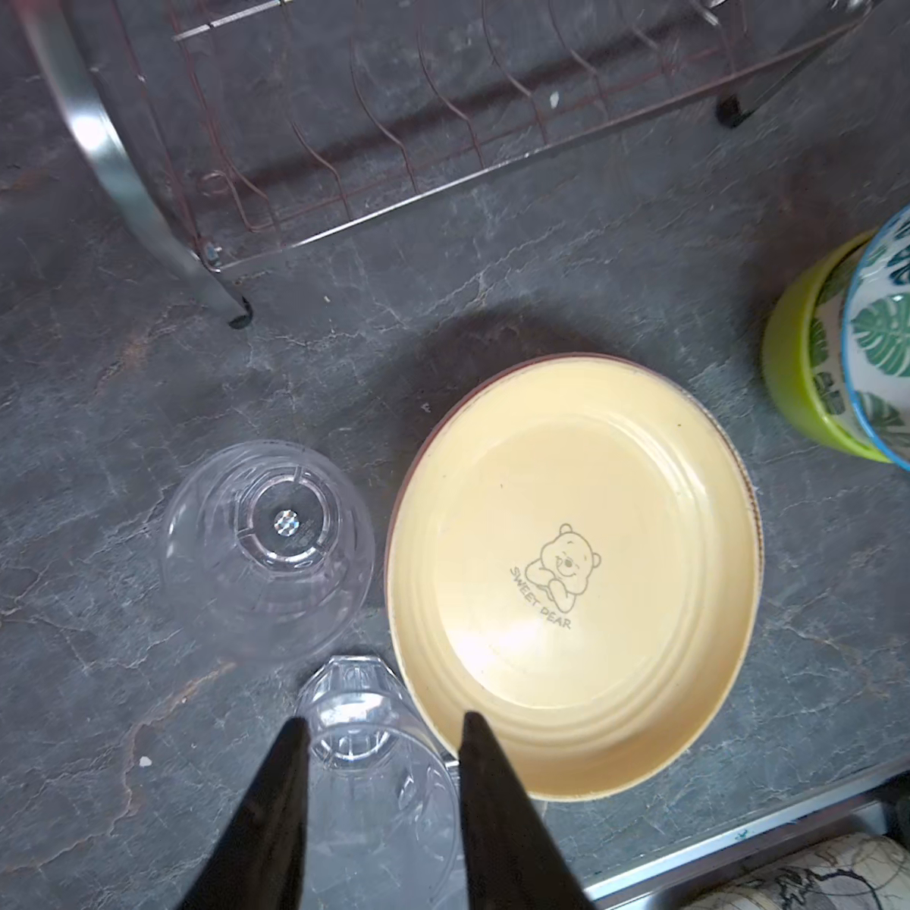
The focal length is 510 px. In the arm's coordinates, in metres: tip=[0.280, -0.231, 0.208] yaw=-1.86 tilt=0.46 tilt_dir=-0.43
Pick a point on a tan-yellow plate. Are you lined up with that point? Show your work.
Tan-yellow plate: at (574, 554)
Going straight down, the gripper lands at: (353, 545)
Offset right in the image ≈ 0.117 m
Offset up in the image ≈ -0.002 m
Image right, in the arm's axes = (cos(yaw), sin(yaw)) = (cos(-1.86), sin(-1.86)) = (-0.285, -0.958)
Image up, in the arm's axes = (-sin(yaw), cos(yaw)) = (0.958, -0.285)
Move = offset right × image right + offset up × image up = 0.117 × (-0.285, -0.958) + (-0.002) × (0.958, -0.285) = (-0.035, -0.112) m
Target = tip + move = (0.280, -0.231) + (-0.035, -0.112) = (0.245, -0.343) m
Distance to move = √((-0.035)² + (-0.112)²) = 0.117 m
Lined up (within 0.02 m)? 0.117 ≥ 0.02, so no
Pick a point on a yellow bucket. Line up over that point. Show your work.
Yellow bucket: at (786, 333)
Going straight down, the gripper lands at: (353, 545)
Offset right in the image ≈ 0.224 m
Offset up in the image ≈ 0.107 m
Image right, in the arm's axes = (cos(yaw), sin(yaw)) = (cos(-1.86), sin(-1.86)) = (-0.285, -0.958)
Image up, in the arm's axes = (-sin(yaw), cos(yaw)) = (0.958, -0.285)
Move = offset right × image right + offset up × image up = 0.224 × (-0.285, -0.958) + 0.107 × (0.958, -0.285) = (0.039, -0.245) m
Target = tip + move = (0.280, -0.231) + (0.039, -0.245) = (0.319, -0.476) m
Distance to move = √(0.039² + (-0.245)²) = 0.248 m
Lined up already (within 0.02 m)? 0.248 ≥ 0.02, so no
